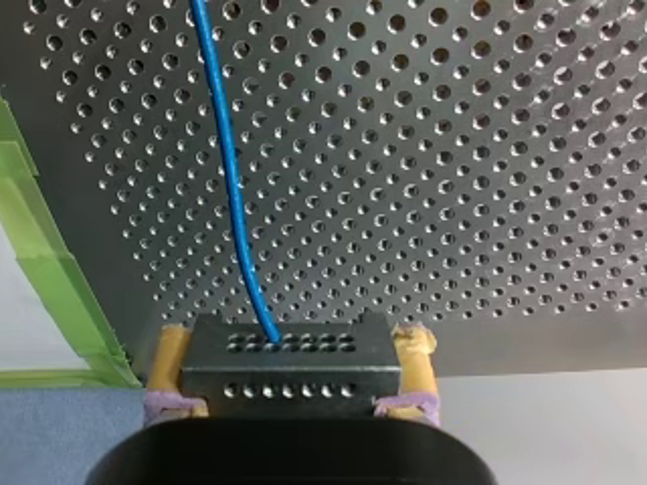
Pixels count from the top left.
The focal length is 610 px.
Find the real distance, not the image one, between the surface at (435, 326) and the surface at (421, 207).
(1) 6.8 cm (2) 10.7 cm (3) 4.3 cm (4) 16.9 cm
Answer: (2)
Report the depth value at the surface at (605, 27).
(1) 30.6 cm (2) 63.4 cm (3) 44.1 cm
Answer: (1)
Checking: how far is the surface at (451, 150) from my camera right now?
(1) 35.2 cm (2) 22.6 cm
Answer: (1)
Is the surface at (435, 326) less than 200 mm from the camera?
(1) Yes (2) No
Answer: (2)
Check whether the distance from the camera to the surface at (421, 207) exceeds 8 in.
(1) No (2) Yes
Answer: (2)
